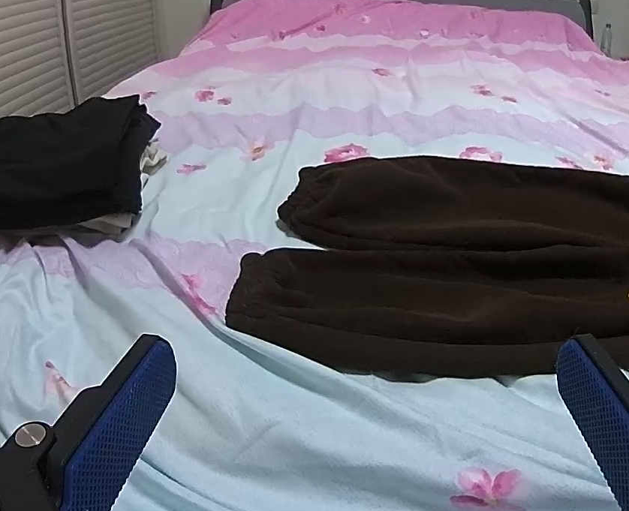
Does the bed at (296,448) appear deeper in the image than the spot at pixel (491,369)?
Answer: no
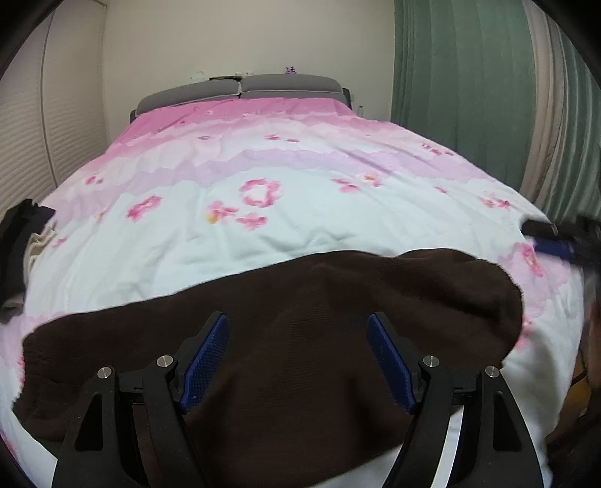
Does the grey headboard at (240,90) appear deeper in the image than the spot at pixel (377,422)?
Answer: yes
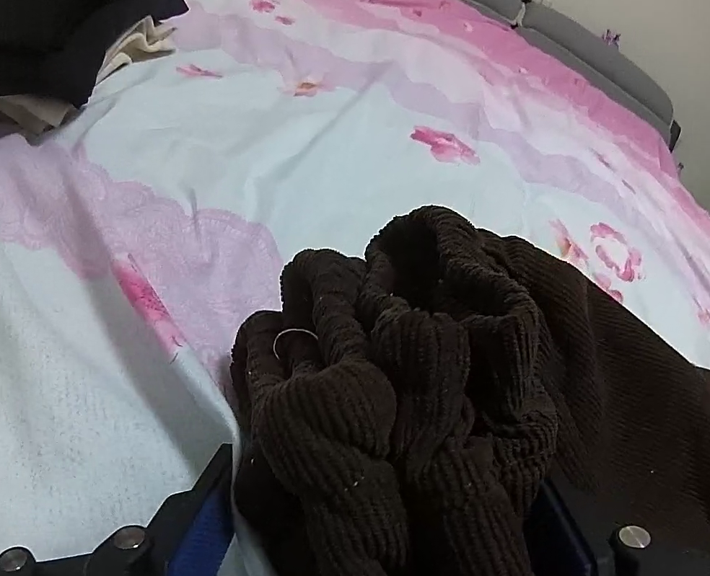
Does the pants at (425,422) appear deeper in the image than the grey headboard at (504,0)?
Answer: no
